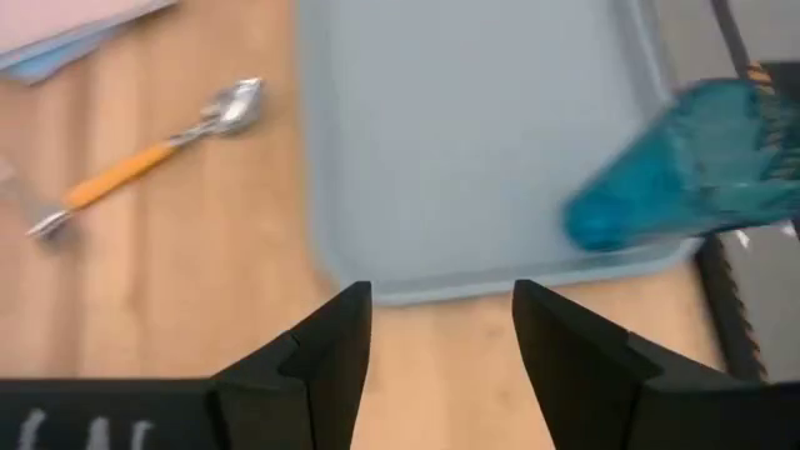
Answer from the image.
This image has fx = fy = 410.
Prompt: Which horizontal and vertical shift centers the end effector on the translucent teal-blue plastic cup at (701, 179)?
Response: Right: 0.152 meters / up: 0.004 meters.

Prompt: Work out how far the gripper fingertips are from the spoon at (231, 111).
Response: 0.314 meters.

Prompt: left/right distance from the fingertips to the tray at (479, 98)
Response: Right: 0.064 meters.

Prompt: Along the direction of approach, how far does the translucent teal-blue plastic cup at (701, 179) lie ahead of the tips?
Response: 0.118 meters.

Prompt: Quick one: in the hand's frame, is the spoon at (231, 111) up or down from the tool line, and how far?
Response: Up: 0.027 meters.

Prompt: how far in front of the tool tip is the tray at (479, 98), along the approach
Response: 0.313 meters.

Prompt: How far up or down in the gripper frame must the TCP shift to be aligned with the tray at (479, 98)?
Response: Up: 0.036 meters.

